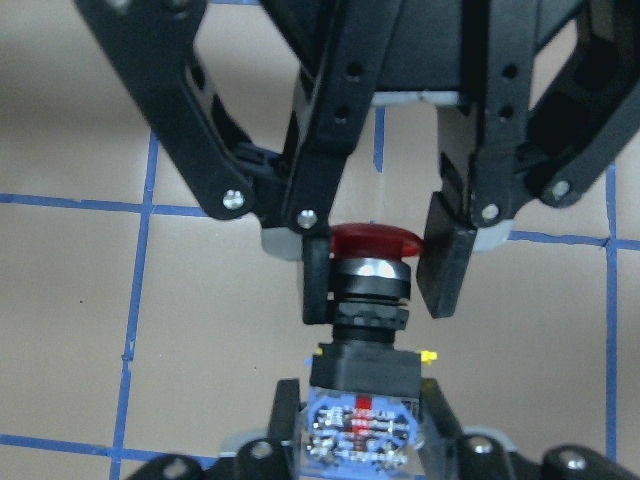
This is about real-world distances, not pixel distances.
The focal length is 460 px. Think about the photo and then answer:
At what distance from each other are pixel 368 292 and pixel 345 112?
61 mm

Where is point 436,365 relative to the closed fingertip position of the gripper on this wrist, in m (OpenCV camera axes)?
(0.098, 0.066, 0.294)

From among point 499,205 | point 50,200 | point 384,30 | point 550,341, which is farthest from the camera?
point 50,200

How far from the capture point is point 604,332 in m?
0.45

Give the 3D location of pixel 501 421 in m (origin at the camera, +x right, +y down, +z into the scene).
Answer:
(0.169, 0.178, 0.445)

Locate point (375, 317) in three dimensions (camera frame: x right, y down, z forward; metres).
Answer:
(0.015, 0.025, 0.140)

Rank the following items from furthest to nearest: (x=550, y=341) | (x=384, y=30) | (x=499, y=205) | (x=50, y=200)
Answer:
(x=50, y=200) > (x=550, y=341) > (x=499, y=205) > (x=384, y=30)

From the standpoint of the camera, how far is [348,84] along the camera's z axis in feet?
0.31

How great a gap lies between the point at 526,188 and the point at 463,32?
50 mm

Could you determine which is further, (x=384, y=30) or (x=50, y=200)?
(x=50, y=200)

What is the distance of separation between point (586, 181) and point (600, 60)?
1.20 inches

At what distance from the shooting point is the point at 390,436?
0.444 ft

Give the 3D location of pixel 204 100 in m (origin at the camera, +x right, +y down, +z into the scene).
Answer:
(-0.028, -0.032, 0.107)

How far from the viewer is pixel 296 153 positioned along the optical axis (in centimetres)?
11.0

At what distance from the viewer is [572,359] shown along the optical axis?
0.45m

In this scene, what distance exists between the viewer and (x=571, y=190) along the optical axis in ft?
0.41

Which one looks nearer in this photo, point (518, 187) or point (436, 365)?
point (518, 187)

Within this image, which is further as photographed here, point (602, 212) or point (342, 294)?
point (602, 212)

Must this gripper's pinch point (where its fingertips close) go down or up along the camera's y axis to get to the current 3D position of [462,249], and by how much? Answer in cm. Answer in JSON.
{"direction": "up", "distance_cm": 5.6}

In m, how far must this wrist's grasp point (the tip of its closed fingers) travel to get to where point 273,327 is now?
0.31

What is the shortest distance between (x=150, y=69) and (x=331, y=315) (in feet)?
0.28

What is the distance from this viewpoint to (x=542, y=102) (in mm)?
132

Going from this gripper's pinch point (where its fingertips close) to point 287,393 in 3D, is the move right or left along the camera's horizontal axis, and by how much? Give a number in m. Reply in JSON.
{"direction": "left", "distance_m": 0.023}

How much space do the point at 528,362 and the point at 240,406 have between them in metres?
0.29

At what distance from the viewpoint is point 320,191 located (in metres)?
0.12

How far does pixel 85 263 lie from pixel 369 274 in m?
0.43

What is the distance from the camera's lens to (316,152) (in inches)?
4.16
